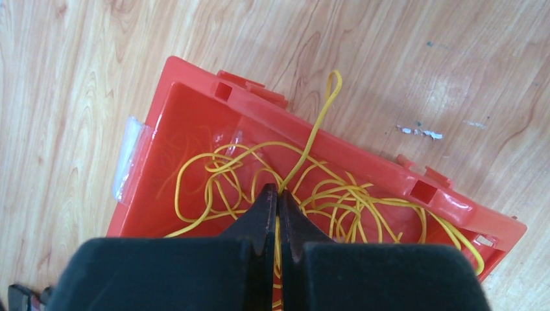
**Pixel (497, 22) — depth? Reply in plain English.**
Looks like 5.8 in.

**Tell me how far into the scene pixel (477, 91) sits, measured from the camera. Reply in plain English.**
Maybe 6.1 in.

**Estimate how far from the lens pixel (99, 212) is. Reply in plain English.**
Looks like 10.5 in.

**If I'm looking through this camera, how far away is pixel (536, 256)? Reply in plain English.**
6.1 in.

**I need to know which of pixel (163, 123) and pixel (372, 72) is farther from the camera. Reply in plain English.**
Pixel (372, 72) sits farther back.

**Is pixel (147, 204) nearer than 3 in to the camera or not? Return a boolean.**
false

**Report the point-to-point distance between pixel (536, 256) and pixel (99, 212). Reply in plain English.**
I'd say 13.2 in.

